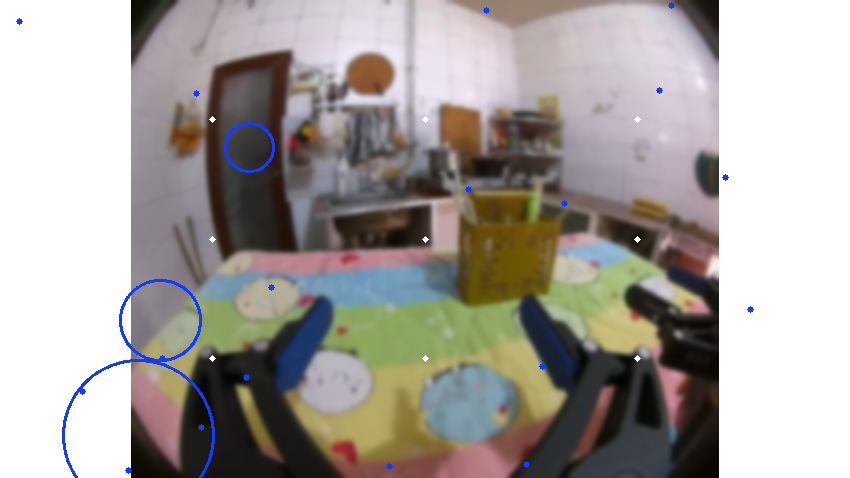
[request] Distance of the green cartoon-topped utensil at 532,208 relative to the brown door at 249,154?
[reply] 1.640 m.
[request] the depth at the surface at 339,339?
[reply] 0.250 m.
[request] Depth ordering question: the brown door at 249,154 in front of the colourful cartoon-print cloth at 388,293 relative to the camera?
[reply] No.
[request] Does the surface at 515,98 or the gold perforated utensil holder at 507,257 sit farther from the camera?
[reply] The surface at 515,98.
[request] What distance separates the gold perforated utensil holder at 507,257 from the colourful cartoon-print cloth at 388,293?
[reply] 0.193 m.
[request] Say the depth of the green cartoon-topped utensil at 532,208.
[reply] 0.360 m.
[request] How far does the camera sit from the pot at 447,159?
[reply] 1.388 m.
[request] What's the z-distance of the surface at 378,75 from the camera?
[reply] 1.337 m.
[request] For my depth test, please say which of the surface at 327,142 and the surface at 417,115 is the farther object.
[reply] The surface at 417,115.
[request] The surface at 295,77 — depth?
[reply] 1.057 m.
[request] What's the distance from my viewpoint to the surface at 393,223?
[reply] 1.211 m.
